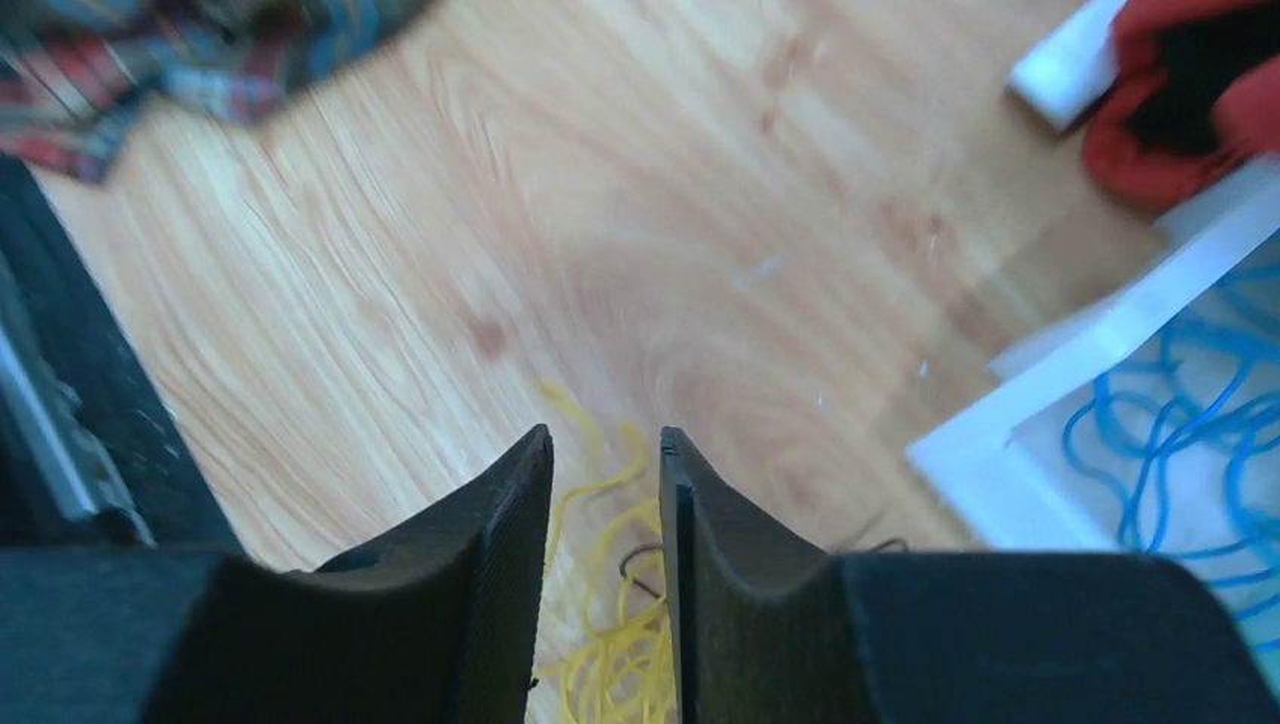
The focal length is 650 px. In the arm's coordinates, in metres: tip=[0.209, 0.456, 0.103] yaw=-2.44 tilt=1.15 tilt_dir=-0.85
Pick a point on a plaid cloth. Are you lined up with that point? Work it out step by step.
Plaid cloth: pixel (228, 53)
Where the gripper would land if lowered vertically: (626, 480)
Gap right in the picture ≈ -0.163 m
Gap up in the picture ≈ 0.169 m
Picture right, in the arm's axes = (cos(yaw), sin(yaw)) = (cos(-2.44), sin(-2.44)) = (-0.764, -0.645)
Picture up, in the arm's axes = (-sin(yaw), cos(yaw)) = (0.645, -0.764)
Move = gap right * picture right + gap up * picture up = -0.163 * (-0.764, -0.645) + 0.169 * (0.645, -0.764) = (0.234, -0.024) m
New position = tip + move = (0.209, 0.456) + (0.234, -0.024) = (0.443, 0.432) m
Length of the move = sqrt(0.234^2 + (-0.024)^2) = 0.235 m
Lined up (within 0.02 m)? 0.235 >= 0.02, so no
